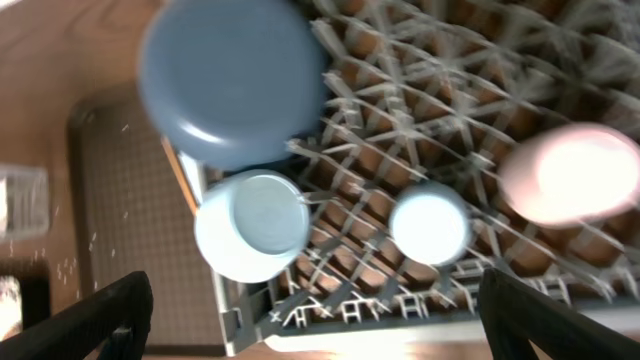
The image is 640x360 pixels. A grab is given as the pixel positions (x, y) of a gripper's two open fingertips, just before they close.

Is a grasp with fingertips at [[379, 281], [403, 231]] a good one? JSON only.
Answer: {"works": false, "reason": "finger_hits_object"}

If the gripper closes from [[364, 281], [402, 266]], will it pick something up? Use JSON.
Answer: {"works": false, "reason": "slips"}

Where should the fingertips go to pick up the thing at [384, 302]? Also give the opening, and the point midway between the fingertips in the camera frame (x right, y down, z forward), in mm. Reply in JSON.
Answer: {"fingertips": [[374, 280], [406, 297]], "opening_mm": 37, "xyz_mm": [77, 116, 343]}

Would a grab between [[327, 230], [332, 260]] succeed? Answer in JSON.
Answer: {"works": true}

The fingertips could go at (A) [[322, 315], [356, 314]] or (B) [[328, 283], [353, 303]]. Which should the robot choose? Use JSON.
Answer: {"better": "B", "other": "slips"}

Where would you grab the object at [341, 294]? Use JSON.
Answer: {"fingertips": [[327, 283], [353, 305]]}

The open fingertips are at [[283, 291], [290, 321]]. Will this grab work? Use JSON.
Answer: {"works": true}

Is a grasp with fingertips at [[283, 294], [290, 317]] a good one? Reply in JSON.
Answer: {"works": true}

